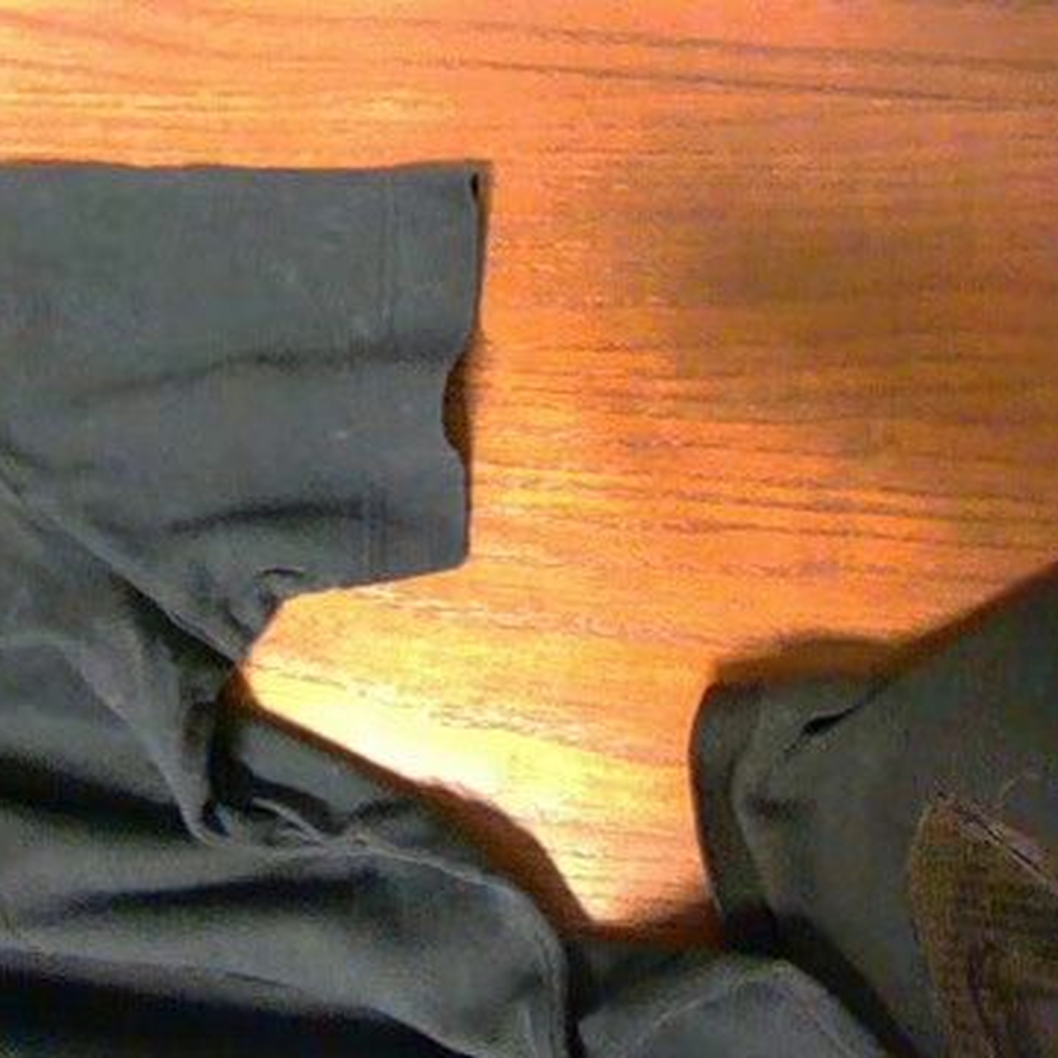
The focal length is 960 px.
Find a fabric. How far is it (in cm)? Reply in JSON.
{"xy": [24, 424], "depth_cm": 27.4}
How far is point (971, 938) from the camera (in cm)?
8.3
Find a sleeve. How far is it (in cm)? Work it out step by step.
Pixel: (189, 327)
Edges: (167, 171), (167, 609)
Size in the image = 609 - 171 = 438 px
Actual size ≈ 12.6 cm
Depth = focal length · actual size / size in the image = 960 · 12.6 / 438 = 27.6 cm
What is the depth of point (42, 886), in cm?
26.0
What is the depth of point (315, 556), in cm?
25.6
